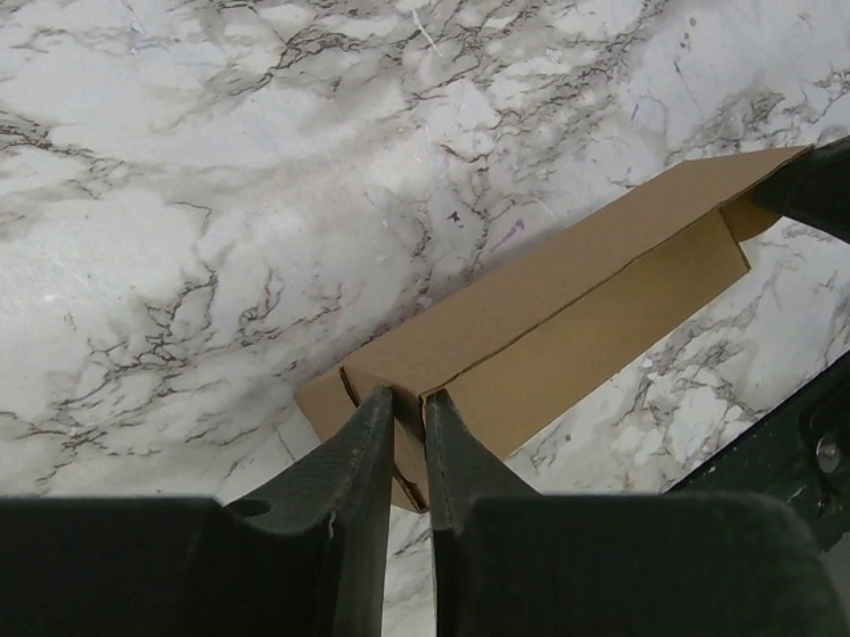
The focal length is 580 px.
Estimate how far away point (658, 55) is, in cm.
35.7
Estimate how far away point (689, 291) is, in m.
0.230
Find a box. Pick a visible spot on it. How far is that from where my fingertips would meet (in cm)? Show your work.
Where the fingertips would meet: at (410, 398), depth: about 14.9 cm
Box: at (469, 339), depth: about 16.5 cm
Forward = object depth - fingertip depth = 16.5 - 14.9 = 1.6 cm
Right of the fingertips: about 1.6 cm
Down from the fingertips: about -1.5 cm
Distance = sqrt(forward^2 + right^2 + down^2) = sqrt(1.6^2 + 1.6^2 + (-1.5)^2) = 2.7 cm
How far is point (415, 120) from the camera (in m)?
0.283
